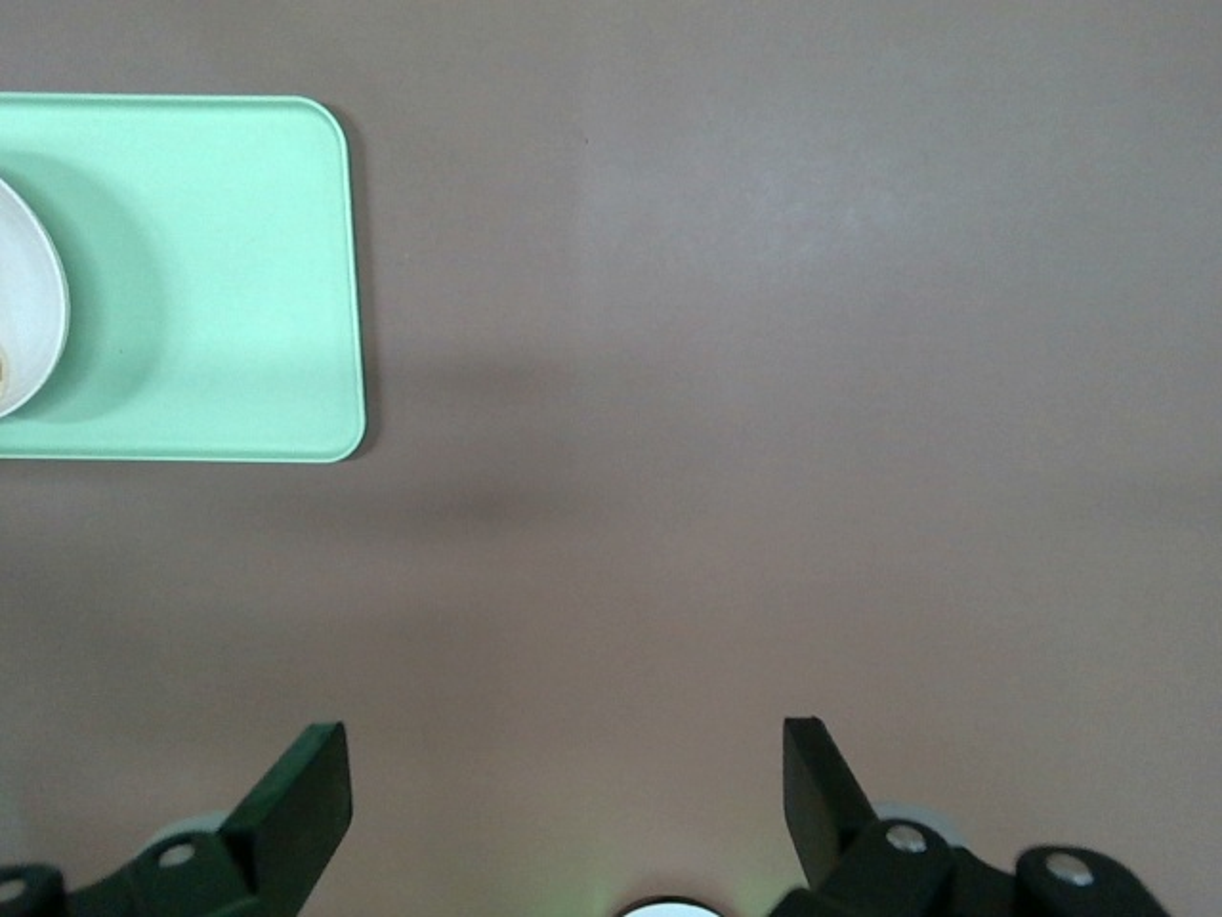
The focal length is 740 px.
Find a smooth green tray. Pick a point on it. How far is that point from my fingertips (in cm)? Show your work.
Where the fingertips would meet: at (567, 730), depth ≈ 16.4 cm
Smooth green tray: at (197, 211), depth ≈ 54.2 cm
Forward = object depth − fingertip depth = 54.2 − 16.4 = 37.8 cm
Right of the fingertips ≈ -29.9 cm
Down from the fingertips ≈ -24.5 cm
Total distance = √(forward² + right² + down²) = √(37.8² + (-29.9)² + (-24.5)²) = 54.1 cm
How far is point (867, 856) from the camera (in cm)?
10.0
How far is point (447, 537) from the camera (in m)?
0.601
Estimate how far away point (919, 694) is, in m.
0.625
